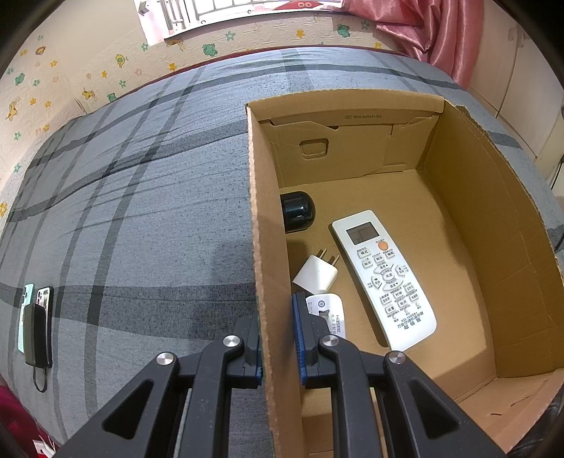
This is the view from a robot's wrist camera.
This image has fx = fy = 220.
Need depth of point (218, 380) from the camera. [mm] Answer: 58 mm
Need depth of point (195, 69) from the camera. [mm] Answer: 551 mm
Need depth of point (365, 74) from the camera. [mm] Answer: 421 mm
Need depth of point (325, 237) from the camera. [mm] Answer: 212 mm
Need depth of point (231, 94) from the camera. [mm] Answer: 408 mm
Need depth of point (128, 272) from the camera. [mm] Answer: 218 mm
